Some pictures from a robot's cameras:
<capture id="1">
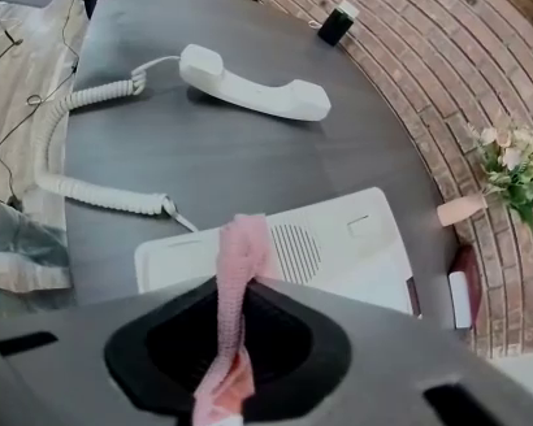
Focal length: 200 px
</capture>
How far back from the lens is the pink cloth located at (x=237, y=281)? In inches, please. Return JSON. {"result_in": 3.7}
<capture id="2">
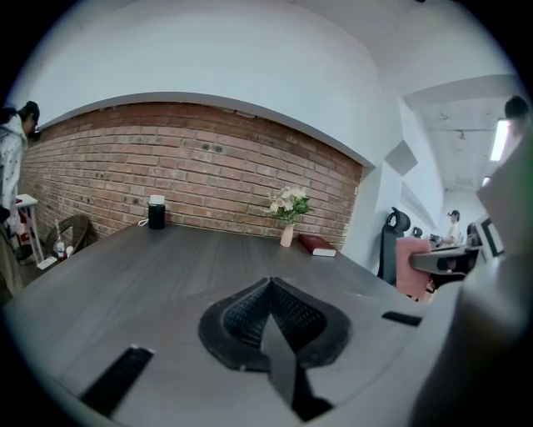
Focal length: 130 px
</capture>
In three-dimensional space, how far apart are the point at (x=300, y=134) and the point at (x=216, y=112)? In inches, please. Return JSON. {"result_in": 20.6}
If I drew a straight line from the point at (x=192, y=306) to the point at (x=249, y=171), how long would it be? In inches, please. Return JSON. {"result_in": 25.2}
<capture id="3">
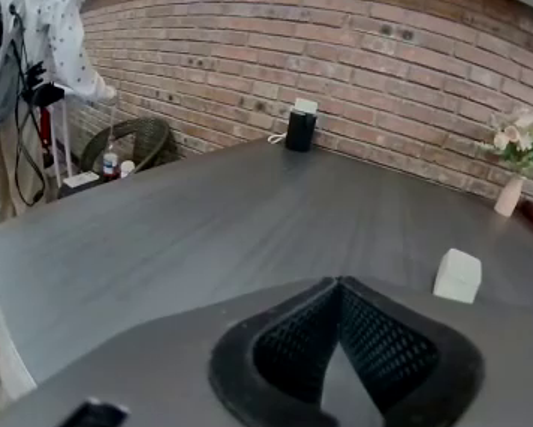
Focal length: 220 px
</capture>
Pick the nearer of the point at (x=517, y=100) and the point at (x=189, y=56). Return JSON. {"result": "point at (x=517, y=100)"}
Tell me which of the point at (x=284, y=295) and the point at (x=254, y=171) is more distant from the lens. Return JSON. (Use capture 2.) {"result": "point at (x=254, y=171)"}
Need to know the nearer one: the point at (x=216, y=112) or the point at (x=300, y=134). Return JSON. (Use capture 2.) {"result": "point at (x=216, y=112)"}
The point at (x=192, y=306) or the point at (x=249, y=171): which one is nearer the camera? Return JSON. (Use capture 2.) {"result": "point at (x=192, y=306)"}
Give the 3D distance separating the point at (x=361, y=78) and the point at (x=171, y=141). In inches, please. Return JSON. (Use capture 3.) {"result_in": 36.9}
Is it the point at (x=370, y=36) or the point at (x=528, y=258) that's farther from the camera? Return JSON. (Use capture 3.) {"result": "point at (x=370, y=36)"}
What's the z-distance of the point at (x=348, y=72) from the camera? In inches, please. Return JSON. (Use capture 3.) {"result_in": 23.5}
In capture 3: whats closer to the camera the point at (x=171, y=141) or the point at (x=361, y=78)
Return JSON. {"result": "point at (x=361, y=78)"}
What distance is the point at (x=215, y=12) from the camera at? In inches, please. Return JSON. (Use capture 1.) {"result_in": 11.0}
